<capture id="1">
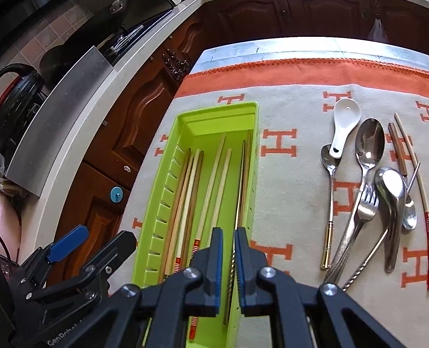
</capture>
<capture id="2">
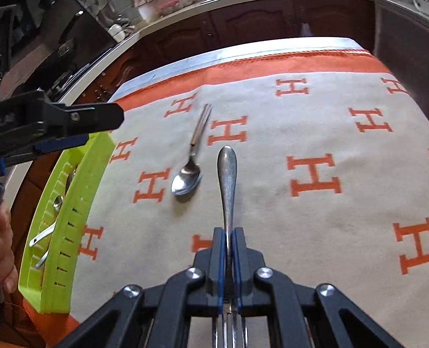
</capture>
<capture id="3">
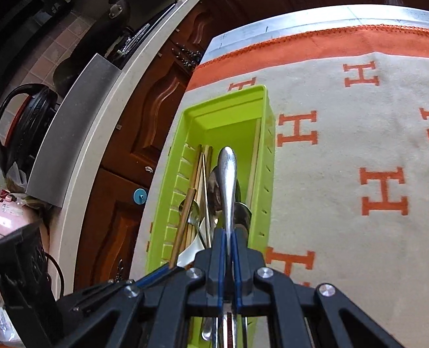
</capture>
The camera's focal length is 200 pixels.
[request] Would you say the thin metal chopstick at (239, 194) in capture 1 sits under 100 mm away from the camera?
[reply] no
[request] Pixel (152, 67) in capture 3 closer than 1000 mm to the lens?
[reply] yes
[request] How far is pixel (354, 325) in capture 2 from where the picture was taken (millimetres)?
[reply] 40 mm
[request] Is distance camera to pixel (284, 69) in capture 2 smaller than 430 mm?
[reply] yes
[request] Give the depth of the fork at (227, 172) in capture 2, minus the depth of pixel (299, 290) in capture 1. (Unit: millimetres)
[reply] 87 mm
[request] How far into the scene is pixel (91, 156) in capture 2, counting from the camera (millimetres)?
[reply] 258 mm
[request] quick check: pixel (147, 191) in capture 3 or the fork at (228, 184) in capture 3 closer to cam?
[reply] the fork at (228, 184) in capture 3
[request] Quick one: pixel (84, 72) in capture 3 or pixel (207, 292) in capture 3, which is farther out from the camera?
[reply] pixel (84, 72) in capture 3
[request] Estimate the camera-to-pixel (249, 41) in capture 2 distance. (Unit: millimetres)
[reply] 750 mm
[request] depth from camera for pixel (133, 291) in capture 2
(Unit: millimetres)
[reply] 61 mm
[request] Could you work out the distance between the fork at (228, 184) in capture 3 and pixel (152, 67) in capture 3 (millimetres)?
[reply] 447 mm
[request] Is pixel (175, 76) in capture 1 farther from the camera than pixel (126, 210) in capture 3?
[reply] yes
